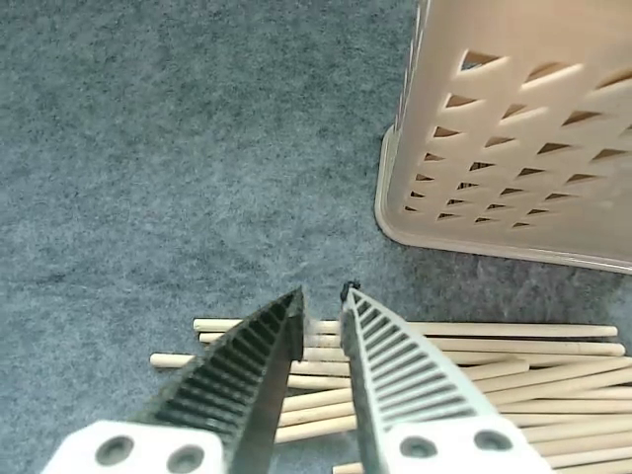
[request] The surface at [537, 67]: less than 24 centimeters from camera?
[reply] Yes.
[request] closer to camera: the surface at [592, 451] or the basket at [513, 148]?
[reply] The basket at [513, 148].
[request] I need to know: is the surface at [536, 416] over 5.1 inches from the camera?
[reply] Yes.
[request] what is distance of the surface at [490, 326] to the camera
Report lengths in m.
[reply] About 0.203 meters.
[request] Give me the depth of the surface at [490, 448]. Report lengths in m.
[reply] About 0.075 meters.
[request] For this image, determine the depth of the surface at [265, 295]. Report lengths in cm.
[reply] About 21.7 centimeters.
